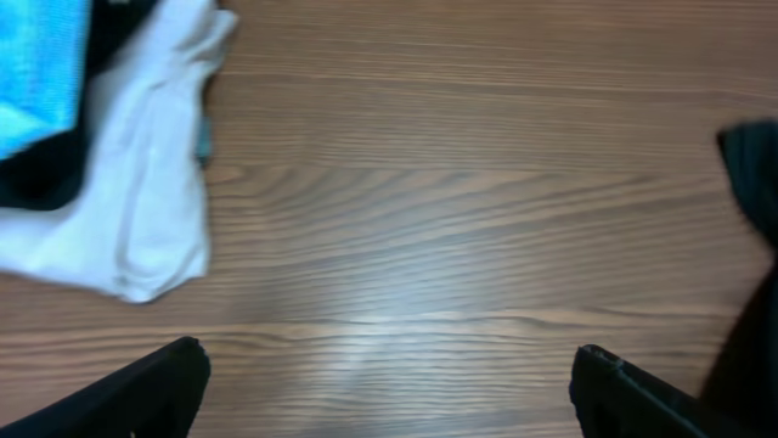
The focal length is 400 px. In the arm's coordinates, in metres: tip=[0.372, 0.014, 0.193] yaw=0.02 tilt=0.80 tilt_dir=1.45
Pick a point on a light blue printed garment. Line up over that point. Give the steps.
Light blue printed garment: pixel (44, 24)
Going straight down, the gripper lands at: (350, 358)
Error right in the image ≈ -0.157 m
Error up in the image ≈ 0.149 m
Image right, in the arm's axes = (cos(yaw), sin(yaw)) = (cos(0.02), sin(0.02)) = (1.000, 0.020)
Image up, in the arm's axes = (-sin(yaw), cos(yaw)) = (-0.020, 1.000)
Move = error right × image right + error up × image up = -0.157 × (1.000, 0.020) + 0.149 × (-0.020, 1.000) = (-0.160, 0.146) m
Target = tip + move = (0.372, 0.014) + (-0.160, 0.146) = (0.212, 0.160) m
Distance to move = √((-0.160)² + 0.146²) = 0.217 m
Already lined up (within 0.02 m)? 0.217 ≥ 0.02, so no
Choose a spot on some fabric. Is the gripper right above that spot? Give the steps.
Fabric: pixel (119, 243)
Going straight down, the gripper lands at: (350, 358)
Error right in the image ≈ -0.150 m
Error up in the image ≈ 0.067 m
Image right, in the arm's axes = (cos(yaw), sin(yaw)) = (cos(0.02), sin(0.02)) = (1.000, 0.020)
Image up, in the arm's axes = (-sin(yaw), cos(yaw)) = (-0.020, 1.000)
Move = error right × image right + error up × image up = -0.150 × (1.000, 0.020) + 0.067 × (-0.020, 1.000) = (-0.151, 0.064) m
Target = tip + move = (0.372, 0.014) + (-0.151, 0.064) = (0.221, 0.078) m
Distance to move = √((-0.151)² + 0.064²) = 0.164 m
Lined up (within 0.02 m)? 0.164 ≥ 0.02, so no
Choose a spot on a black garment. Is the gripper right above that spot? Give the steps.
Black garment: pixel (41, 174)
Going straight down, the gripper lands at: (350, 358)
Error right in the image ≈ -0.178 m
Error up in the image ≈ 0.095 m
Image right, in the arm's axes = (cos(yaw), sin(yaw)) = (cos(0.02), sin(0.02)) = (1.000, 0.020)
Image up, in the arm's axes = (-sin(yaw), cos(yaw)) = (-0.020, 1.000)
Move = error right × image right + error up × image up = -0.178 × (1.000, 0.020) + 0.095 × (-0.020, 1.000) = (-0.180, 0.091) m
Target = tip + move = (0.372, 0.014) + (-0.180, 0.091) = (0.192, 0.105) m
Distance to move = √((-0.180)² + 0.091²) = 0.202 m
Lined up (within 0.02 m)? 0.202 ≥ 0.02, so no
